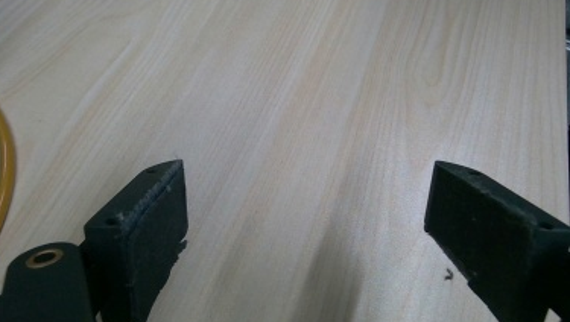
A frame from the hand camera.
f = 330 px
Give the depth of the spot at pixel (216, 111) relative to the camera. about 16.0 cm
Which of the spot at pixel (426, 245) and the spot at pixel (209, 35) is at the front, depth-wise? the spot at pixel (426, 245)
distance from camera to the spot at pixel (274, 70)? about 17.3 cm
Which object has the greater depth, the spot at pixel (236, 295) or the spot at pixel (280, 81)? the spot at pixel (280, 81)
